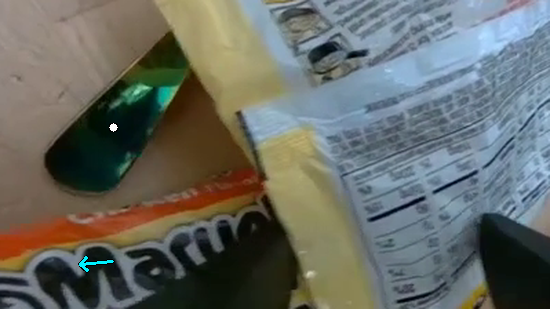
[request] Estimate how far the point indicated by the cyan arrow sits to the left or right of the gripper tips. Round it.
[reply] left 0.06 metres
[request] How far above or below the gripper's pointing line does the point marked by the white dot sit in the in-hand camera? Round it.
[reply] up 0.02 metres
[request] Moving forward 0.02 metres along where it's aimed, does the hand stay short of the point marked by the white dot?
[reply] no
